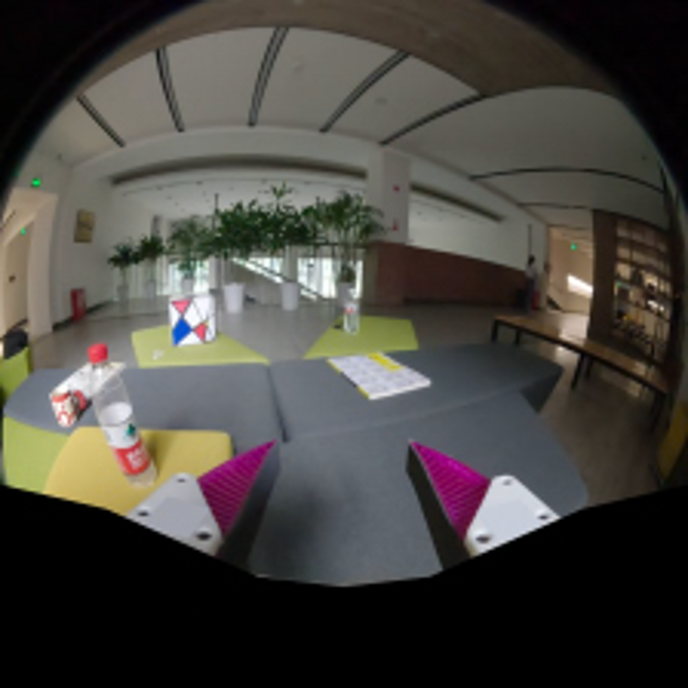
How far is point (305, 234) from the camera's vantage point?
3957mm

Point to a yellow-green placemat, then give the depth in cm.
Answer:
(195, 453), 40.4 cm

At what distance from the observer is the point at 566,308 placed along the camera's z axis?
7218 millimetres

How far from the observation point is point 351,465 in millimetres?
475

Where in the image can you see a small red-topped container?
(66,406)

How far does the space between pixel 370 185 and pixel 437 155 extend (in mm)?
1516

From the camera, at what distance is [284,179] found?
18.347ft

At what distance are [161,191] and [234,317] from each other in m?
5.563

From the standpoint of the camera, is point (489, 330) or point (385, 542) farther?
point (489, 330)

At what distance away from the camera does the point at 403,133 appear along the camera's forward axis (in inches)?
129.11

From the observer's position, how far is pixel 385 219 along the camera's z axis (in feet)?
14.488

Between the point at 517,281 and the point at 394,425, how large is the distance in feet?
26.594

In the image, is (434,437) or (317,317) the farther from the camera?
(317,317)

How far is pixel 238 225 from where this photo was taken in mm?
3343

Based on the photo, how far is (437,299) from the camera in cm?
557.9

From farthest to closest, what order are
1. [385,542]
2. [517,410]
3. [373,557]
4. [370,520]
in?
[517,410] > [370,520] > [385,542] > [373,557]

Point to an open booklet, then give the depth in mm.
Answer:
(382, 376), 874 mm

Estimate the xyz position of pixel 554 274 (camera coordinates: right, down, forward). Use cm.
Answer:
(776.7, -252.7, 737.2)

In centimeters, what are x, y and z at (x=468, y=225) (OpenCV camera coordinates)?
(444.6, -421.5, 824.8)

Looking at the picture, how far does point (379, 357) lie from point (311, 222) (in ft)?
11.757

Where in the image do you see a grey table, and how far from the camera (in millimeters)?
(339,416), 652 millimeters
